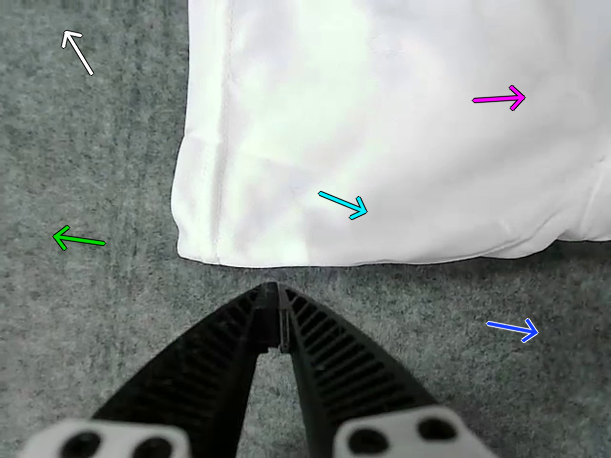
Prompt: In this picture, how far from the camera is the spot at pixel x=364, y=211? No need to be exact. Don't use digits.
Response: One hundred ninety millimetres

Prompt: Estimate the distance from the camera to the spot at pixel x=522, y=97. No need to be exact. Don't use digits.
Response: One hundred eighty-two millimetres

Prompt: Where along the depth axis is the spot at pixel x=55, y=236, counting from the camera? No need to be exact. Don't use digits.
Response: One hundred ninety-eight millimetres

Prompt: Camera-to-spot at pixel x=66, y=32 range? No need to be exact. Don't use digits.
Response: One hundred eighty-nine millimetres

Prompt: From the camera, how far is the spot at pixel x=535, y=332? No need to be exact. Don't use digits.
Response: Two hundred three millimetres

